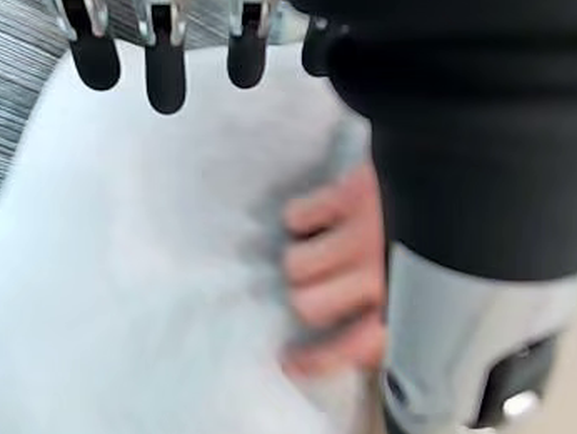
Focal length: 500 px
i need the depth for the spot at column 245, row 324
(Unit: centimeters) No need to be exact. Just the number.

27

Along the viewing direction, how far away is the spot at column 532, row 34 (centimeters)? No need to be exact. Just the number.

5

What's the range from the camera to the spot at column 114, row 244 (centimeters)? No need to be exact. Just the number.

31

